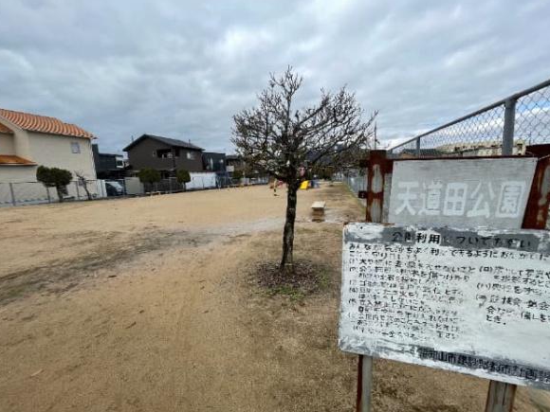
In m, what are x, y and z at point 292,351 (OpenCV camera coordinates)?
(0.20, 1.65, 2.88)

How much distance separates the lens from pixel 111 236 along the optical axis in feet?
28.2

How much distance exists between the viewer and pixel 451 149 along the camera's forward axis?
130 inches

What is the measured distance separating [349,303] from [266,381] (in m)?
1.55

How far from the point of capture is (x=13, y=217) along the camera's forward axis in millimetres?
12631

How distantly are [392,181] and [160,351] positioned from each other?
3.11 meters

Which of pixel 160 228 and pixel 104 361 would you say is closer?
pixel 104 361

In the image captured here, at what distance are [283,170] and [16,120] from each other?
2774 cm

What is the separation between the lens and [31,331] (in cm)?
343

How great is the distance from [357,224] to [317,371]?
1.91m

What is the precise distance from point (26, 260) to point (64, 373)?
5278mm

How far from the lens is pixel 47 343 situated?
3.19 m

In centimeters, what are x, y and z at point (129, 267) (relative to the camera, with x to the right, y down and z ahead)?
(-318, 135, 566)

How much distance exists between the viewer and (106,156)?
4206 cm

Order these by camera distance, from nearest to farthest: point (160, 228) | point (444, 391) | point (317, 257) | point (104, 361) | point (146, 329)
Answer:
point (444, 391) → point (104, 361) → point (146, 329) → point (317, 257) → point (160, 228)

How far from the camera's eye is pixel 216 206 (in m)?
16.0

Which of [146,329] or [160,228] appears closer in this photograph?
[146,329]

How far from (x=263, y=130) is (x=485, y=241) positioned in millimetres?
3591

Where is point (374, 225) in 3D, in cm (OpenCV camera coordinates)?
(57, 11, 147)

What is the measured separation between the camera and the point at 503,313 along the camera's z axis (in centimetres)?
132

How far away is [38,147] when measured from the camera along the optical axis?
2161 cm

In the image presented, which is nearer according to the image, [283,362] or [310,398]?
[310,398]

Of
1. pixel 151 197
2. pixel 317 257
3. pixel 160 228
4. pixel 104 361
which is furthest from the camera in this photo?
pixel 151 197
